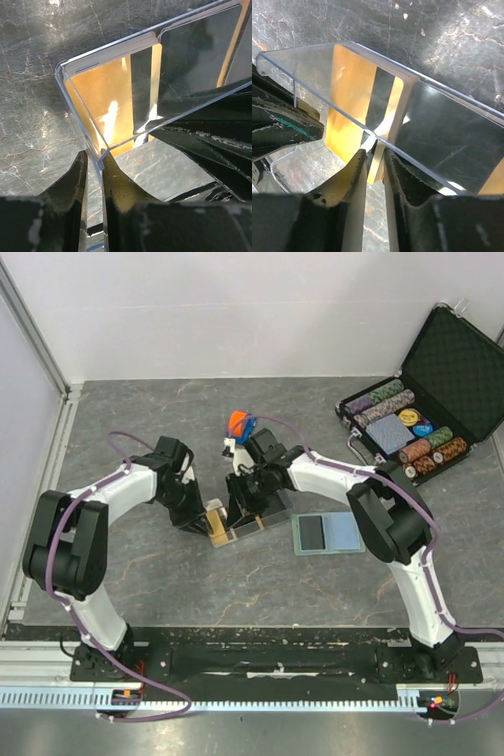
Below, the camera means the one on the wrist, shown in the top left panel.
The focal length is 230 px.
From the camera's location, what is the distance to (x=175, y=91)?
16.4 cm

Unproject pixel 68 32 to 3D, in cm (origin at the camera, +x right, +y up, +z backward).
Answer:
(-2.8, 4.6, -10.8)

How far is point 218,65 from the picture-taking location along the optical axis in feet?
0.569

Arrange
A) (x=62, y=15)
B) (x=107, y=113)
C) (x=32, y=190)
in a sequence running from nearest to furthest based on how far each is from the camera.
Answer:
(x=62, y=15) < (x=107, y=113) < (x=32, y=190)

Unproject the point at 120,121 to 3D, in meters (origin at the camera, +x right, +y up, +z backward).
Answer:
(-0.005, 0.003, -0.153)

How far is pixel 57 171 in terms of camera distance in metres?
0.185

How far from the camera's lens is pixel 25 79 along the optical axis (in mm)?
113

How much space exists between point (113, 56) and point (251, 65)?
130mm

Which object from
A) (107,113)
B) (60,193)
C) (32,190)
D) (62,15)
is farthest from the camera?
(32,190)

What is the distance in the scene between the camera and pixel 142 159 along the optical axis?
0.243 m

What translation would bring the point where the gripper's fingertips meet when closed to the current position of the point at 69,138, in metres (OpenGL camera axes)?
(-0.021, 0.010, -0.015)

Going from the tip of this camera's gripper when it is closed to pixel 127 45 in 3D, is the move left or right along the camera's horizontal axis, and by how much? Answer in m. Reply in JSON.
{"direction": "right", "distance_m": 0.021}

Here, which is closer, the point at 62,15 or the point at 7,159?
the point at 62,15

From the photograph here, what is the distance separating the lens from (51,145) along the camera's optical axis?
15.8 cm

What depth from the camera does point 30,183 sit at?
0.177 metres

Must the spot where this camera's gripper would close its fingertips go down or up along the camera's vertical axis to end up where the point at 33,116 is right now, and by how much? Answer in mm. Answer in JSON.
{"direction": "up", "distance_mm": 25}

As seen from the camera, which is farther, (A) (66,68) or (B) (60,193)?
(A) (66,68)

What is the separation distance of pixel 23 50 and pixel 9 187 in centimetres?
11.5

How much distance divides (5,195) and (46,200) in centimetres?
16.9

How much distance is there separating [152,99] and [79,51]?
0.198 feet

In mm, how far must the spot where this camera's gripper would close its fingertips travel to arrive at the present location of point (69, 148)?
32

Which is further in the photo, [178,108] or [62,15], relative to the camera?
[178,108]

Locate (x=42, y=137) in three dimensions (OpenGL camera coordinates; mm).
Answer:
(-56, -8, -148)

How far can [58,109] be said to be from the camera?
5.45 inches

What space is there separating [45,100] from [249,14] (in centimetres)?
14.5

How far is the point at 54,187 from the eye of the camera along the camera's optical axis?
8.4 centimetres

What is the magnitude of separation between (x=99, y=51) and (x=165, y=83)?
51 mm
